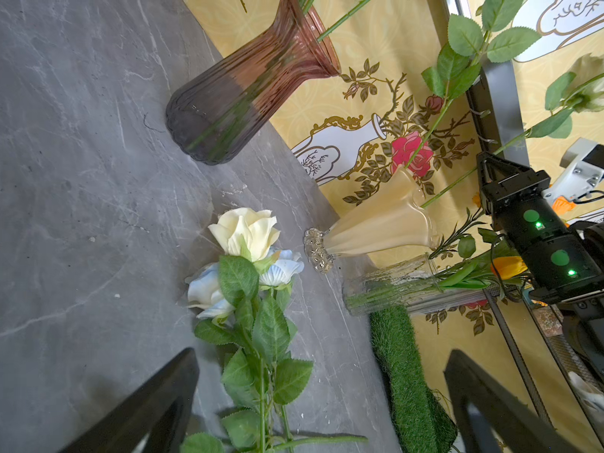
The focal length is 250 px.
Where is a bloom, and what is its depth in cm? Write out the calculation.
Pixel: (244, 227)
Edge pixels: (223, 249), (271, 216)
Span in pixels = √((271 - 223)² + (249 - 216)²) = 58 px
Real span ≈ 6.1 cm
Depth = focal length × real span / span in pixels = 250 × 6.1 / 58 = 26.3 cm
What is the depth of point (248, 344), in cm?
26.0
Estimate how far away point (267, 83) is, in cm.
28.8
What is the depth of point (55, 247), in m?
0.20
